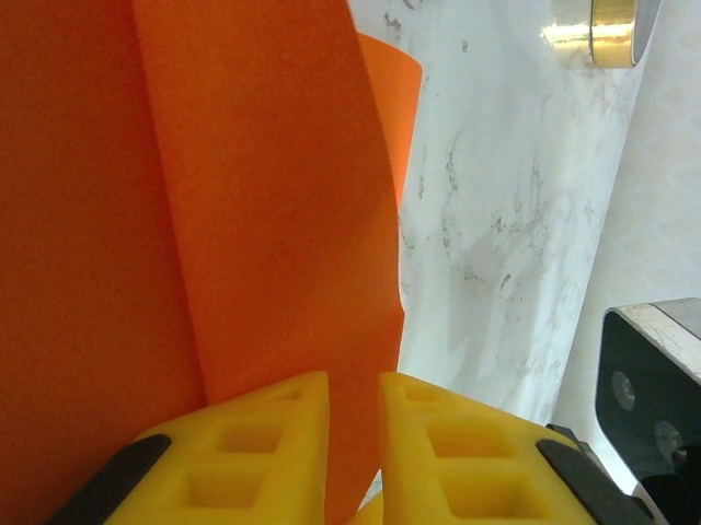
more distant: the spot at pixel (370,276) or the folded orange paper near (274,197): The spot at pixel (370,276).
closer: the spot at pixel (163,386) or the spot at pixel (365,184): The spot at pixel (163,386).
camera range to the spot at pixel (119,448): 2.4 in.
camera-to-spot at pixel (360,212) distance: 3.5 in.
nearer item, the spot at pixel (91,113) vs the spot at pixel (406,41): The spot at pixel (91,113).
distance from the spot at pixel (91,113) to the folded orange paper near (274,197): 1.2 in.
